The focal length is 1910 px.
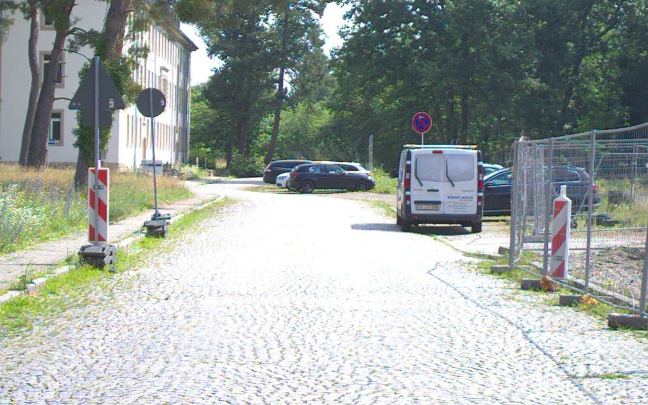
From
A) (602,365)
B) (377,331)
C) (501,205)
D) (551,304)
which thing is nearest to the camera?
(602,365)

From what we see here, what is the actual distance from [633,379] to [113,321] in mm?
5792

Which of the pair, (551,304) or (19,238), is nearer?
(551,304)

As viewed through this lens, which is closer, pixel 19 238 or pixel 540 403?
pixel 540 403

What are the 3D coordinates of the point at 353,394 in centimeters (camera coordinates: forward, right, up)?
(1226, 19, -123)

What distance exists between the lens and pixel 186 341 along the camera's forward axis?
15.8 m

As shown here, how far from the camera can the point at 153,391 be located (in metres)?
12.4

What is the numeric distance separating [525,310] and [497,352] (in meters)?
5.14

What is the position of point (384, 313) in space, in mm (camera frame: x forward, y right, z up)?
(19204, 604, -1110)

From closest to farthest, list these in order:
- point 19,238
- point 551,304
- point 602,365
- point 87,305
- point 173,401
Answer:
point 173,401
point 602,365
point 87,305
point 551,304
point 19,238

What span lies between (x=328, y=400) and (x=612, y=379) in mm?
2615

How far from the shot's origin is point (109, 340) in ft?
52.2

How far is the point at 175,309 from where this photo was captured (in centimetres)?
1953

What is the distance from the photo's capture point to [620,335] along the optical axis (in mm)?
17458

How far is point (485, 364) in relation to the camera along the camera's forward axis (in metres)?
14.4

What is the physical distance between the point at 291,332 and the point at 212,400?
4.94 metres

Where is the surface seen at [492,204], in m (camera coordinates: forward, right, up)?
(43.63, 3.84, -0.04)

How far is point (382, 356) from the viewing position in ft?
48.8

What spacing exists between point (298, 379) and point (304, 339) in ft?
10.1

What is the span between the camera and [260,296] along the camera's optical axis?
2176 cm

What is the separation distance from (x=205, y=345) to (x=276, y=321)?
2632 millimetres

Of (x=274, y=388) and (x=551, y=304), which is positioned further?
(x=551, y=304)

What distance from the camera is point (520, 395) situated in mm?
12478
